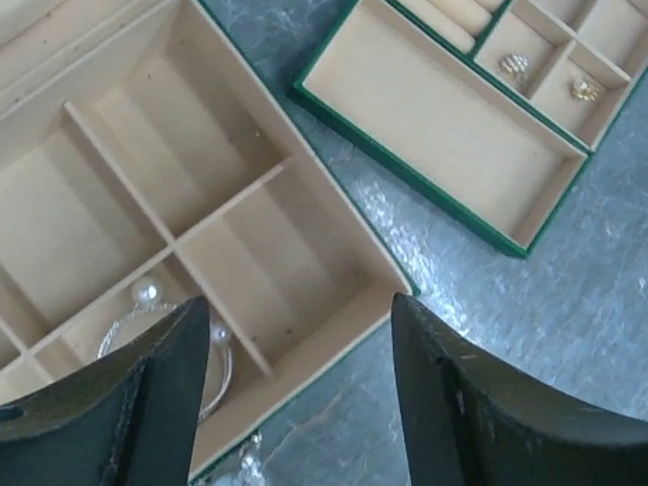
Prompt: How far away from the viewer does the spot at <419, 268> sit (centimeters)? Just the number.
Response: 31.5

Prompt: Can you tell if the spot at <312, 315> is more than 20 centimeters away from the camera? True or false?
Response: true

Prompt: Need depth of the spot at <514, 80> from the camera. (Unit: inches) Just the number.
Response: 12.5

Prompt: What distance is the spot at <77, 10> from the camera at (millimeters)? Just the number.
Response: 218

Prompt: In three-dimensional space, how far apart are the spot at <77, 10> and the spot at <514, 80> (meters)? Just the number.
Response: 0.230

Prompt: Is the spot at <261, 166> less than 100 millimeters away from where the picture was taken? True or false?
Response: false

